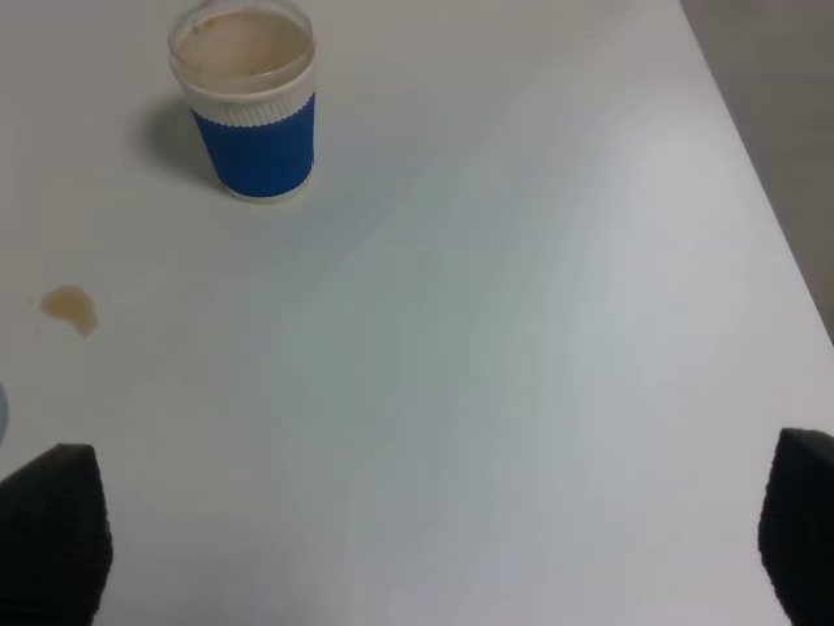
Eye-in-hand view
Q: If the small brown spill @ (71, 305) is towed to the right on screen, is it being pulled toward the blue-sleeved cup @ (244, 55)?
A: yes
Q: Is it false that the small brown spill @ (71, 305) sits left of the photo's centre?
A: no
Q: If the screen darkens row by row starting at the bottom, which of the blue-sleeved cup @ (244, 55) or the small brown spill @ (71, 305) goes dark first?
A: the small brown spill
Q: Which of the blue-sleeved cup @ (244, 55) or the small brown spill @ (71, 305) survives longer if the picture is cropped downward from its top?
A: the small brown spill
